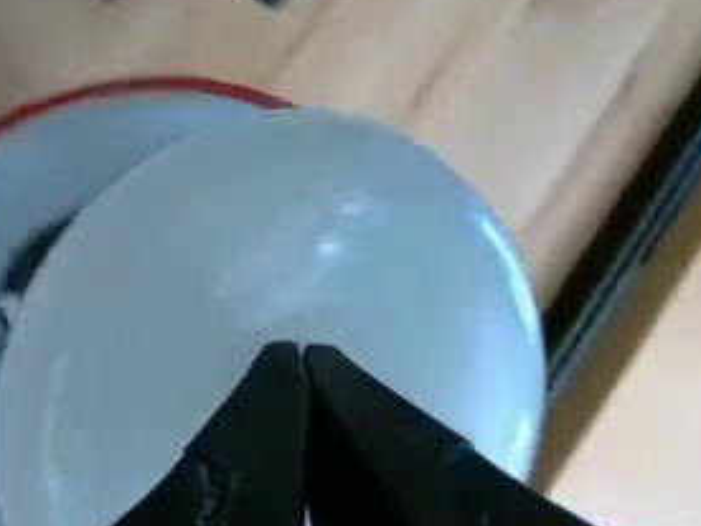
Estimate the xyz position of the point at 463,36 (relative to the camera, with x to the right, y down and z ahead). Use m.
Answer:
(0.046, -0.095, 0.356)

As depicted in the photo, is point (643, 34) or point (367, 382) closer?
point (367, 382)

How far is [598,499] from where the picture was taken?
53.2 centimetres

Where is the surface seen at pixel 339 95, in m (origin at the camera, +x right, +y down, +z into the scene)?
(-0.005, -0.065, 0.321)

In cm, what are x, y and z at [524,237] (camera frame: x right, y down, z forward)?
(8.4, -1.3, 42.5)

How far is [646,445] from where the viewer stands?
1.804 ft

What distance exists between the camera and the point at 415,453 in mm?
76

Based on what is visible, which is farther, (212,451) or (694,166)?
(694,166)

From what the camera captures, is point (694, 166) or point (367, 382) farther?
point (694, 166)

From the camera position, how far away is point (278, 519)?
6.3cm

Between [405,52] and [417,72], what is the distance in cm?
1.2

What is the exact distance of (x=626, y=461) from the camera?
53.9 cm

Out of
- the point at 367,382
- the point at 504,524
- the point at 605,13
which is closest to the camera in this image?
the point at 504,524

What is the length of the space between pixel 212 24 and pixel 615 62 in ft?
0.779

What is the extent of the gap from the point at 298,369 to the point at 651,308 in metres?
0.456

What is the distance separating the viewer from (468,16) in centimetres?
35.4

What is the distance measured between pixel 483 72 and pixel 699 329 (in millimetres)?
266

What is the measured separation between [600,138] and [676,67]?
0.069 metres

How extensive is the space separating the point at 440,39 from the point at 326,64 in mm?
61

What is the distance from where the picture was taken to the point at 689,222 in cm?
52.6

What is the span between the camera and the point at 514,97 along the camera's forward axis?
0.390m

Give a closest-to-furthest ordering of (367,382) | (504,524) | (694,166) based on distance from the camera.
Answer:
(504,524)
(367,382)
(694,166)

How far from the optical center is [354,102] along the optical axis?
32.7cm
